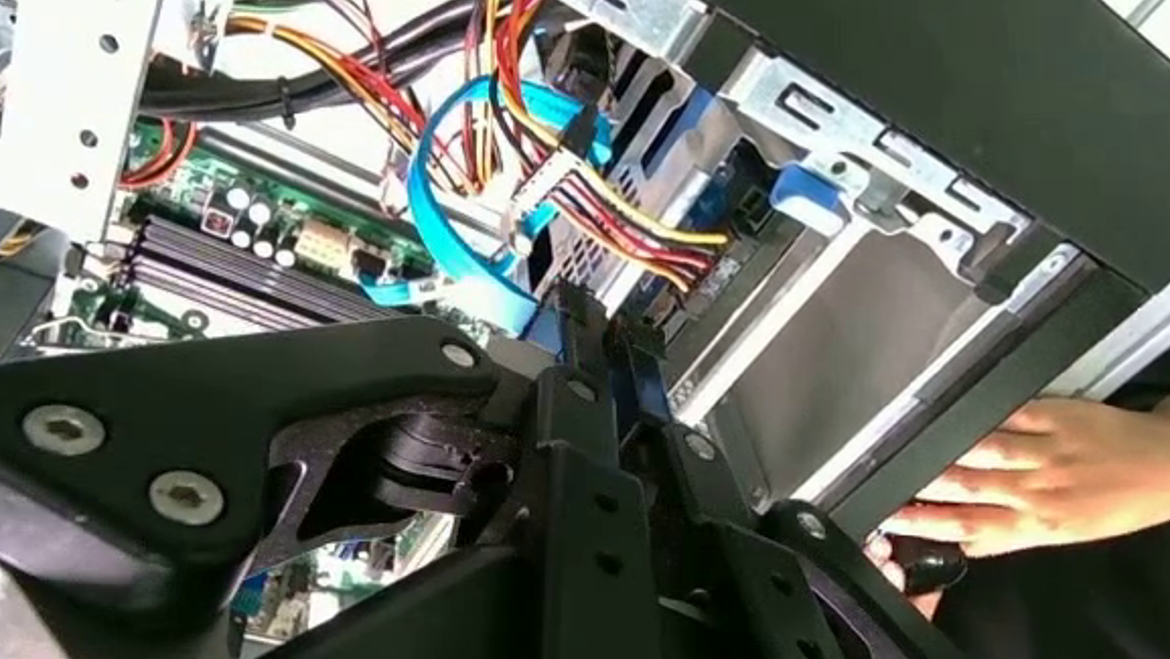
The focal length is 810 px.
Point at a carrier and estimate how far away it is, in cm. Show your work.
Pixel: (797, 185)
Edges: (774, 180), (846, 218)
Size in pixels = sqrt((846 - 774)**2 + (218 - 180)**2) = 81 px
True size ~ 1.9 cm
Depth = focal length * true size / size in pixels = 810 * 1.9 / 81 = 19.0 cm
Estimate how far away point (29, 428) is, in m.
0.068
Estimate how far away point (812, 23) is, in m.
0.144
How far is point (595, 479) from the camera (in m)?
0.095
